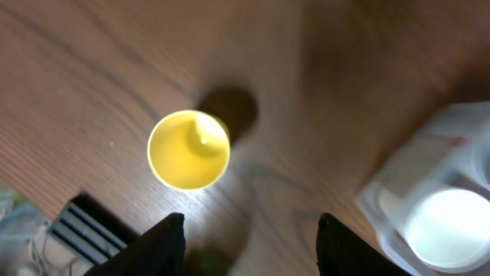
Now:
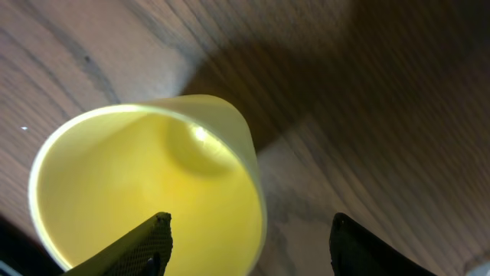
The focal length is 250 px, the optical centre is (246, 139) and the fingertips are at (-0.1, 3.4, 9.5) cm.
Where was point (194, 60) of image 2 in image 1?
[197, 99]
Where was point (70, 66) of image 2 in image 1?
[137, 108]
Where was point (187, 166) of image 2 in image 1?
[197, 152]
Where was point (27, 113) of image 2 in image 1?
[114, 135]
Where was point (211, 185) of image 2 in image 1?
[207, 161]
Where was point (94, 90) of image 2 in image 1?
[150, 119]
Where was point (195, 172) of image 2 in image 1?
[200, 155]
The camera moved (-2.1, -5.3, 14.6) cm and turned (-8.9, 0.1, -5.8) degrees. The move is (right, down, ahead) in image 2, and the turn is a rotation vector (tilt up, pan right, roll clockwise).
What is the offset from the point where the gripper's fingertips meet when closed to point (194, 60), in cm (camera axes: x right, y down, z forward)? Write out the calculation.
In image 1: (197, 99)
Lens distortion: small
With the camera's turn undone = (197, 99) rotated by (8.9, -0.1, 5.8) degrees = (201, 53)
Disparity in x = 201 - 194 = 7 px, too small to triangulate
Depth ≈ 14.3 cm
Right of the camera = (x - centre x) * depth / focal length = (194 - 246) * 14.3 / 250 = -3.0 cm
Down from the camera = (y - centre y) * depth / focal length = (60 - 139) * 14.3 / 250 = -4.5 cm
Offset = (right, down, depth) - fingertips = (-3.0, -4.5, 14.3) - (-0.1, 3.4, 9.5) = (-2.9, -7.9, 4.8) cm
Between the fingers? no
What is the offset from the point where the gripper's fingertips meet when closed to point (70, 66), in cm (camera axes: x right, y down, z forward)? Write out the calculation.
In image 1: (137, 108)
Lens distortion: small
With the camera's turn undone = (137, 108) rotated by (8.9, -0.1, 5.8) degrees = (138, 56)
Disparity in x = 138 - 70 = 68 px
Pixels from centre = 138 - 246 = -108 px
Depth = (focal length * move right - pixels from centre * move ahead) / disparity = (250 * (-2.1) - (-108) * 14.6) / 68 = (-525 - (-1576.8)) / 68 = 1051.8 / 68 = 15.5 cm
Right of the camera ≈ -11.1 cm
Down from the camera ≈ -4.6 cm
Offset = (right, down, depth) - fingertips = (-11.1, -4.6, 15.5) - (-0.1, 3.4, 9.5) = (-11.0, -8.0, 6.0) cm
Between the fingers? no
